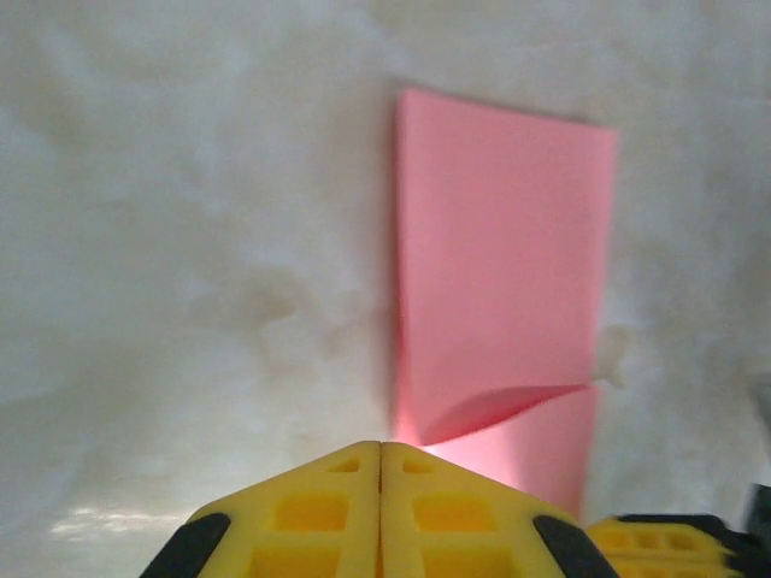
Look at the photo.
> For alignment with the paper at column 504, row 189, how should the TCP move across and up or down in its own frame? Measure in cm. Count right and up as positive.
[4.0, 3.5]
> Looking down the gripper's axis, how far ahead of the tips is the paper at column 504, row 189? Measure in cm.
8.4
